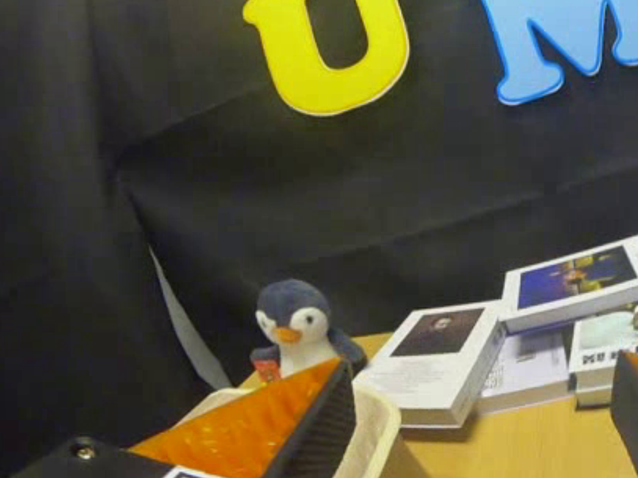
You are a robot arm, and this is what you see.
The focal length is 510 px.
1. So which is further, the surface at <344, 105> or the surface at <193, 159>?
I'd go with the surface at <193, 159>.
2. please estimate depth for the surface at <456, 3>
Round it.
Depth: 76cm.
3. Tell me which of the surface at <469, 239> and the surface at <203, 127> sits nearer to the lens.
the surface at <469, 239>
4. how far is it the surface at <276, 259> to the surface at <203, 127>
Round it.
They're about 37cm apart.
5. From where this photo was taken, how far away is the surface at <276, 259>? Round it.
Approximately 114cm.
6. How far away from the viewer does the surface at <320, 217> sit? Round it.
About 105cm from the camera.
